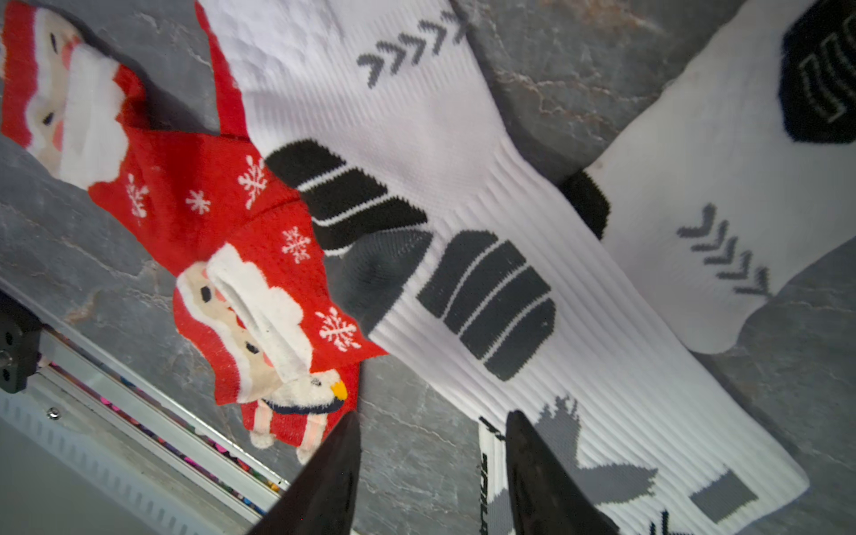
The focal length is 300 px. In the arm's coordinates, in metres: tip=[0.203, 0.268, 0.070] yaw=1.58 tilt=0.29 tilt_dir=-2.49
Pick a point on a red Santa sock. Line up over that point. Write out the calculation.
Red Santa sock: at (191, 190)
Spot straight below the gripper: (442, 381)
Offset right in the picture: about -0.134 m
Offset up in the picture: about 0.067 m
Picture right, in the arm's axes = (cos(yaw), sin(yaw)) = (cos(1.58), sin(1.58)) = (-0.009, 1.000)
Picture up, in the arm's axes = (-sin(yaw), cos(yaw)) = (-1.000, -0.009)
Move = offset right * picture right + offset up * picture up = -0.134 * (-0.009, 1.000) + 0.067 * (-1.000, -0.009) = (-0.066, -0.135) m
New position = tip + move = (0.203, 0.268) + (-0.066, -0.135) = (0.137, 0.133) m
Distance to move = sqrt((-0.066)^2 + (-0.135)^2) = 0.150 m
Lined up to begin with (within 0.02 m)? 0.150 >= 0.02, so no
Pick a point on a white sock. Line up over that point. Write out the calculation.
White sock: at (435, 212)
Spot straight below the gripper: (442, 381)
Offset right in the picture: about -0.005 m
Offset up in the picture: about 0.061 m
Picture right, in the arm's axes = (cos(yaw), sin(yaw)) = (cos(1.58), sin(1.58)) = (-0.009, 1.000)
Picture up, in the arm's axes = (-sin(yaw), cos(yaw)) = (-1.000, -0.009)
Move = offset right * picture right + offset up * picture up = -0.005 * (-0.009, 1.000) + 0.061 * (-1.000, -0.009) = (-0.061, -0.006) m
New position = tip + move = (0.203, 0.268) + (-0.061, -0.006) = (0.142, 0.262) m
Distance to move = sqrt((-0.061)^2 + (-0.006)^2) = 0.061 m
Lined up to begin with (within 0.02 m)? 0.061 >= 0.02, so no
